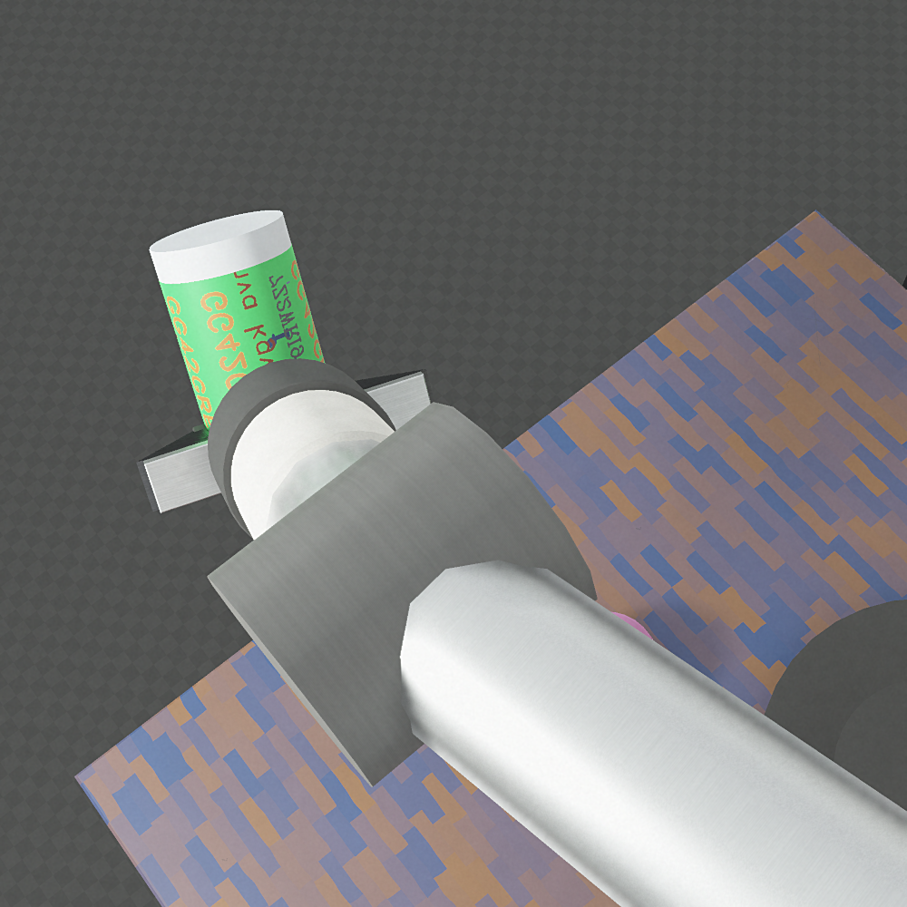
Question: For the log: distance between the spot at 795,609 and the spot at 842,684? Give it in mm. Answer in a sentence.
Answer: Measured in 3D, the distance from the spot at 795,609 to the spot at 842,684 is 60 millimeters.

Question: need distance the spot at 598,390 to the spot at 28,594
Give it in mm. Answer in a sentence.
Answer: Between the spot at 598,390 and the spot at 28,594, the distance is 899 millimeters.

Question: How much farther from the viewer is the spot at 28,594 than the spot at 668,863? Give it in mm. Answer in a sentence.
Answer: How much farther the spot at 28,594 is than the spot at 668,863 from the camera: 1294 millimeters.

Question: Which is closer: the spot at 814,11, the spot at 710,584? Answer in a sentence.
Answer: Of the spot at 814,11 and the spot at 710,584, the camera is closer to the spot at 710,584.

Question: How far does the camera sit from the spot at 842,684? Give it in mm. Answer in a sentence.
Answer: From the lens, the spot at 842,684 is about 911 millimeters away.

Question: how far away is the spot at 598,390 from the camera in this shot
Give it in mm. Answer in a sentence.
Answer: The camera depth at the spot at 598,390 is 1021 millimeters.

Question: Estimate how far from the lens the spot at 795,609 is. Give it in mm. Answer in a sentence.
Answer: Along the camera's viewing axis, the spot at 795,609 is 943 millimeters out.

